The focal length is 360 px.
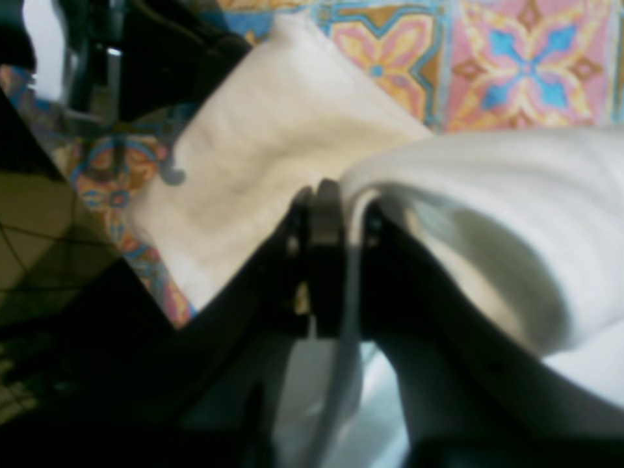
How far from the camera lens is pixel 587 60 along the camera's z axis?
0.622 ft

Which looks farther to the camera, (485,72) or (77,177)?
(77,177)

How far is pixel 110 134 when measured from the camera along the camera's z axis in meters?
0.263

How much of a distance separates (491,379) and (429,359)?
0.63 inches

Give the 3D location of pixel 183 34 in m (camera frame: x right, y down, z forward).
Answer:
(-0.066, -0.103, 0.189)

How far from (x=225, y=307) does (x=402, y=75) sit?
0.196m

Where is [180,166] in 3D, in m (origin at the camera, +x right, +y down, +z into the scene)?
(-0.080, -0.042, 0.226)

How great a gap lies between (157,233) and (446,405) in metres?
0.213

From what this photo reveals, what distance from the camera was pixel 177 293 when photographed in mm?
253

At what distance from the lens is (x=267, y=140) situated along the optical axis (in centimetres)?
20.3

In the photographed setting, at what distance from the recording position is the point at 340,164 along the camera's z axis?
0.198 m

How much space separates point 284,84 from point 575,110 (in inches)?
6.57

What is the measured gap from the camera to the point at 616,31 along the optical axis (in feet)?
0.609

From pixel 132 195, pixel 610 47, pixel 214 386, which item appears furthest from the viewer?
pixel 132 195

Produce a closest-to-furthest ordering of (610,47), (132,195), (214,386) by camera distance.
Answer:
(214,386)
(610,47)
(132,195)

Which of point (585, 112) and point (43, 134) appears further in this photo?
point (43, 134)

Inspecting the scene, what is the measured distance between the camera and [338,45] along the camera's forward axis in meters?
0.223

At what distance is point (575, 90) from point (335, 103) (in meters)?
0.138

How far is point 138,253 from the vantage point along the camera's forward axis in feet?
0.857

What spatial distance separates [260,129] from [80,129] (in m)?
0.152

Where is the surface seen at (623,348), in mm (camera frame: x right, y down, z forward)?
(159, 59, 169)

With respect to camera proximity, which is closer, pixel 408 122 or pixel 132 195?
pixel 408 122

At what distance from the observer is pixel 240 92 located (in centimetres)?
21.1
